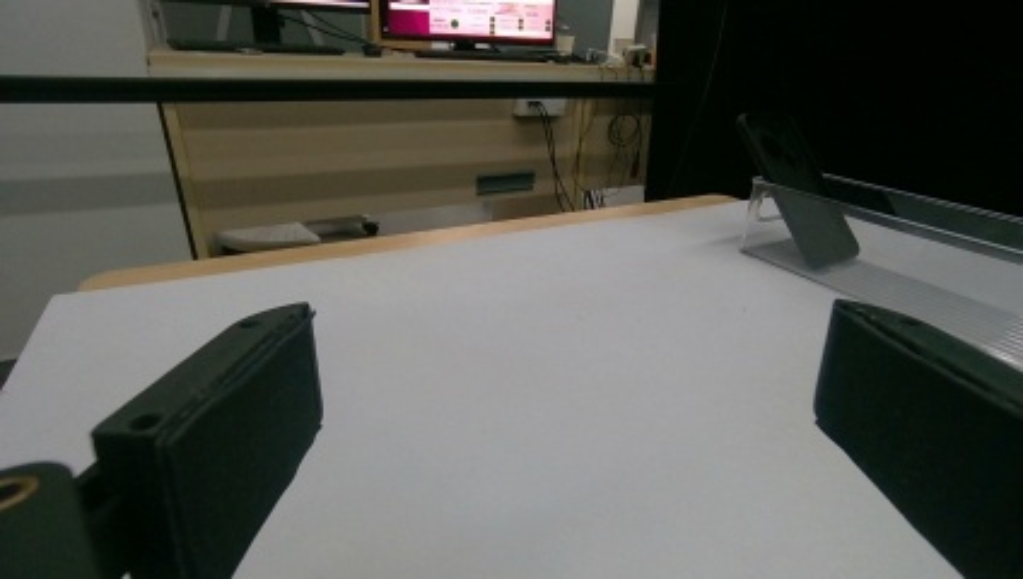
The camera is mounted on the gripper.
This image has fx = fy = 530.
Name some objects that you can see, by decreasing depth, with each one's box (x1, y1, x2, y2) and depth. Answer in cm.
- black keyboard: [415, 48, 557, 63], 177.9 cm
- white power socket: [514, 99, 567, 118], 161.9 cm
- black keyboard: [166, 39, 345, 55], 131.9 cm
- black smartphone: [736, 113, 859, 270], 52.3 cm
- clear acrylic tray: [741, 176, 1023, 369], 36.6 cm

